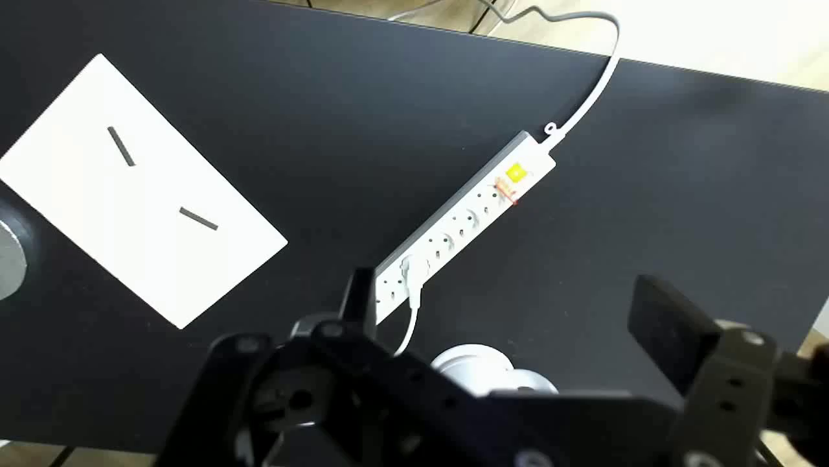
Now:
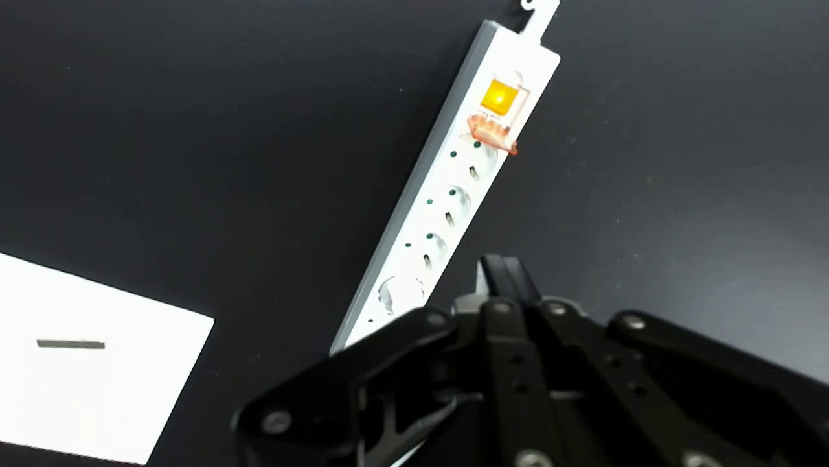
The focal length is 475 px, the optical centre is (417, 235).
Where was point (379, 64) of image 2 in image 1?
[458, 131]
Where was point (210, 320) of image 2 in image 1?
[285, 241]
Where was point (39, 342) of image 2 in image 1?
[181, 210]
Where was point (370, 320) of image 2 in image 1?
[385, 281]
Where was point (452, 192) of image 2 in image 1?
[469, 217]
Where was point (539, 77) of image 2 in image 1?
[541, 170]
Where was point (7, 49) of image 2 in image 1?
[274, 47]
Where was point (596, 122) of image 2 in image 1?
[566, 212]
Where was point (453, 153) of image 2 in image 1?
[479, 194]
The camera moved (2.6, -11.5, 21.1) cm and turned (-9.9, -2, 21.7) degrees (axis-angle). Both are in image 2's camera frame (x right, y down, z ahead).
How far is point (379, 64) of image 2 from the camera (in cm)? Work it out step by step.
Same point in image 1: (458, 131)
Lens distortion: small
Without the rotation = (458, 131) rotated by (9.9, 2, -21.7) degrees = (417, 31)
Shift in x = 417 − 379 = 38 px
Pixels from centre = 417 − 417 = 0 px
Depth = (focal length × move right − pixels from centre × move ahead) / shift = (475 × 2.6 − 0 × 21.1) / 38 = (1235 − 0) / 38 = 1235 / 38 = 32.5 cm
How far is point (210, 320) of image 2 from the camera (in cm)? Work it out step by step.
Same point in image 1: (285, 241)
Lens distortion: small
Without the rotation = (285, 241) rotated by (9.9, 2, -21.7) degrees = (298, 206)
Shift in y = 206 − 320 = -114 px
Pixels from centre = 206 − 235 = -29 px
Depth = (focal length × move down − pixels from centre × move ahead) / shift = (475 × (-11.5) − (-29) × 21.1) / (-114) = (-5462.5 − (-611.9)) / (-114) = -4850.6 / (-114) = 42.5 cm
